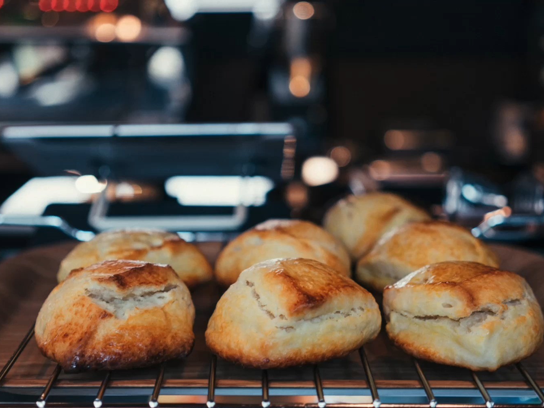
How far is the baked bun seen at column 291, row 315 from me, looking through this camera? I need it in centimeters.
Answer:
46.7 cm.
How far into the scene is the spot at pixel column 454, row 288, counting from the camera? I need it in centimeters.
Answer:
47.7 cm.
What depth would a depth sensor at the camera report for the spot at pixel column 174, row 344? I need it in centimeters.
Answer:
47.5 cm.
Can you tell how far the spot at pixel column 292, row 306 is from the camera? I need it in centimeters.
Answer:
46.7 cm.
